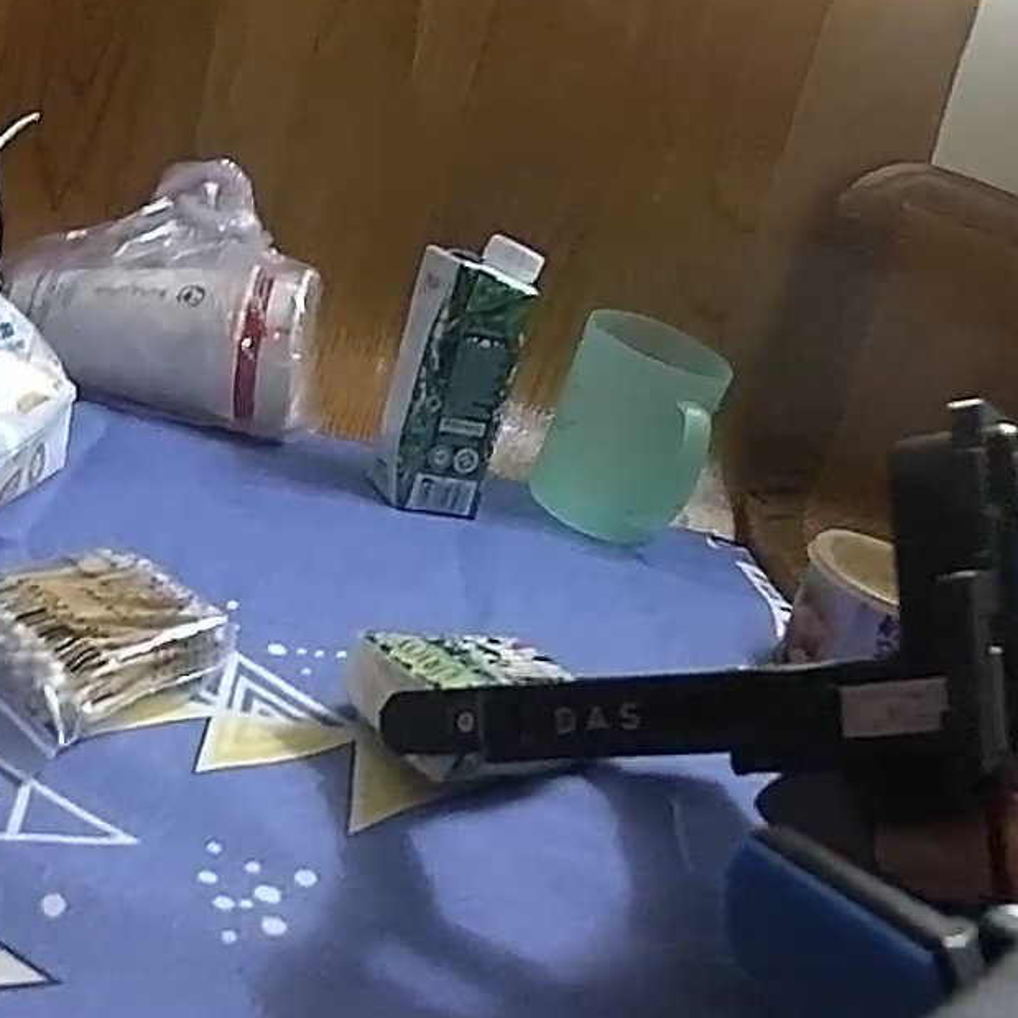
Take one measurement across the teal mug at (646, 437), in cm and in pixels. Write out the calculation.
True size ~ 7.7 cm
Edge pixels: (558, 405), (705, 458)
Apparent size = sqrt((705 - 558)**2 + (458 - 405)**2) = 156 px
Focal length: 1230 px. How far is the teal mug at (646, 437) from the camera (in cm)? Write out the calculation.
Depth = focal length * true size / apparent size = 1230 * 7.7 / 156 = 60.7 cm
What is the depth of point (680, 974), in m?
0.31
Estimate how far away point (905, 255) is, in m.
0.61
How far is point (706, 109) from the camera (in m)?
0.62
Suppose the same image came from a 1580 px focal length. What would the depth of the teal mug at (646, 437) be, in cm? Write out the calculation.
Depth = focal length * true size / apparent size = 1580 * 7.7 / 156 = 78.0 cm
